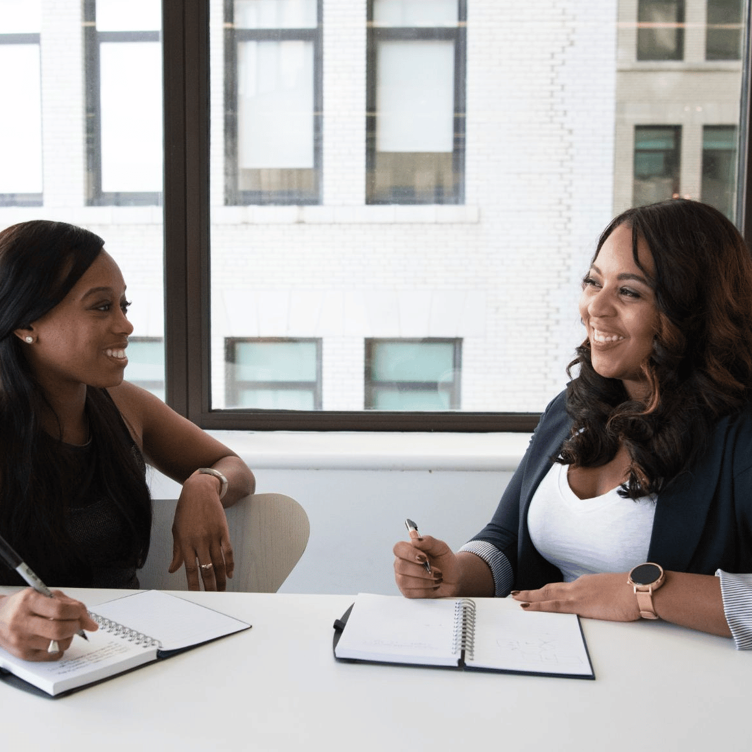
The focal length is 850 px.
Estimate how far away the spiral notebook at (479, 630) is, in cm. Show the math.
Opposite edges: (335, 624), (585, 644)
Real size ≈ 37.5 cm
Size in the image = √((585 − 335)² + (644 − 624)²) = 251 px
Distance from the camera = focal length × real size / size in the image = 850 × 37.5 / 251 = 127.0 cm
